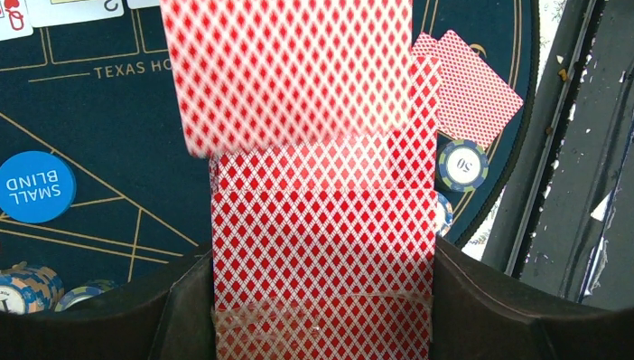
Input: Compared with the spot at 175,108, is the top card seen at 285,49 closer to the camera?
Output: yes
Input: camera to the spot at 195,218 distance pls
A rough figure will do.
Output: approximately 0.29 metres
Input: So how far away from us is the spot at 526,140 in this picture? A rough figure will do.
Output: approximately 0.33 metres
Input: Please give distance of the top card seen at 285,49 from the spot at 526,140. A rough figure will do.
Output: approximately 0.30 metres
Input: distance camera the spot at 91,30
A rough figure will do.
Output: approximately 0.29 metres
Input: Using depth, how far is the spot at 44,121 from the spot at 91,30? A rough figure will do.
Output: approximately 0.07 metres
